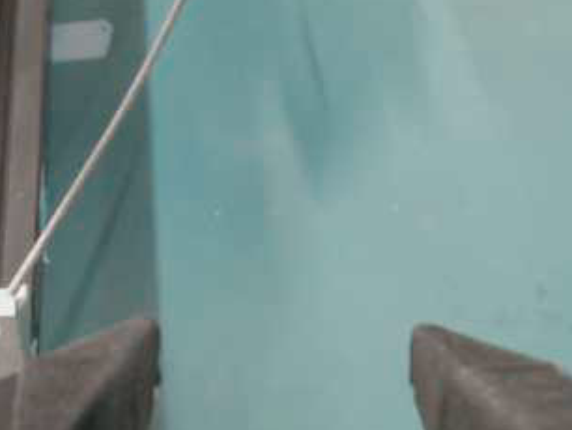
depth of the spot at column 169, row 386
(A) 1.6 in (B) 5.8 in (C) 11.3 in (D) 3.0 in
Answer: C
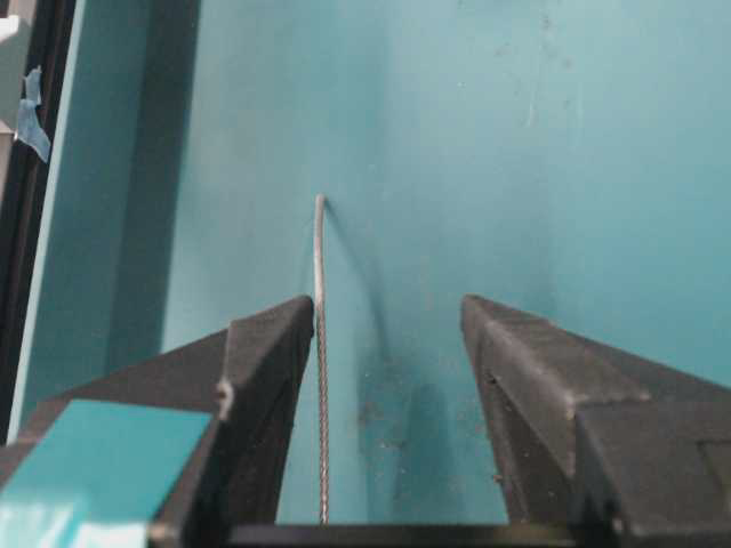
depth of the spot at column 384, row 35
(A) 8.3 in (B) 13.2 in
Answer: A
